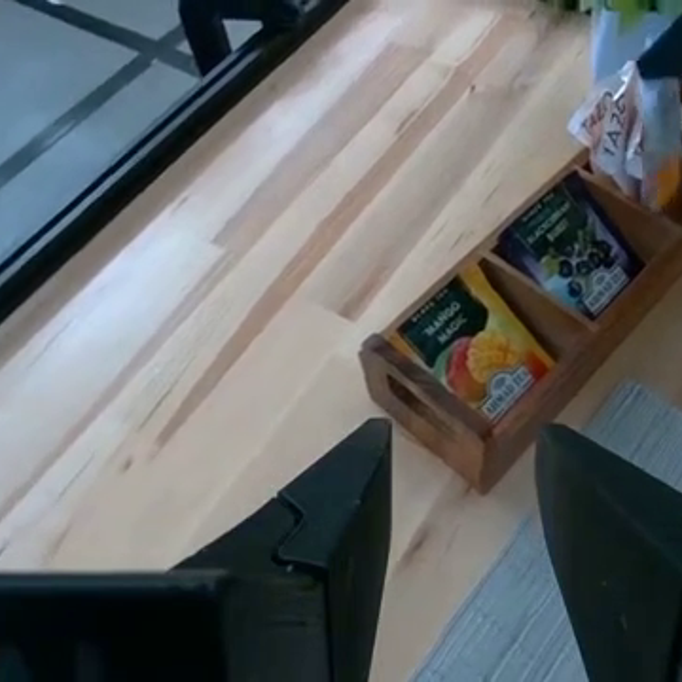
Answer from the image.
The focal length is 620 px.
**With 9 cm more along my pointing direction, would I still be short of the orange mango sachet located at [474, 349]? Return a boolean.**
true

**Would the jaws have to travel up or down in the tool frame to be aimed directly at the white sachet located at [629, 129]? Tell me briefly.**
It's up in the gripper's frame.

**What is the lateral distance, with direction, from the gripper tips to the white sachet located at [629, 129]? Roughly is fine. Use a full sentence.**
The off-center distance of the white sachet located at [629, 129] from the gripper centerline is 4 in right.

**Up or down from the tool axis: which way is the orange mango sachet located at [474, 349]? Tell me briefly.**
Go down.

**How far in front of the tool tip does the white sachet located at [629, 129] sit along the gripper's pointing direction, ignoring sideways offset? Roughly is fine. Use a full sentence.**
Only counting the approach direction, the white sachet located at [629, 129] is forward of the fingertip plane by 9 in.

